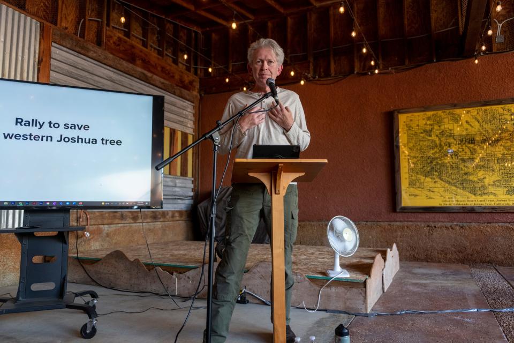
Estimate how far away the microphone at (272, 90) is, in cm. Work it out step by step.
Opposite edges: (270, 77), (276, 104)
Physical size across the view ≈ 13.9 cm
Size in pixels = √((276 − 270)² + (104 − 77)²) = 28 px
Focal length ≈ 370 px
Depth = focal length × physical size ÷ size in pixels = 370 × 13.9 ÷ 28 = 183.7 cm
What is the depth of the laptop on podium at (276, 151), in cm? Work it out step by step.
Opposite edges: (252, 151), (300, 151)
Physical size across the view ≈ 24.9 cm
Size in pixels = 300 − 252 = 48 px
Depth = focal length × physical size ÷ size in pixels = 370 × 24.9 ÷ 48 = 191.9 cm
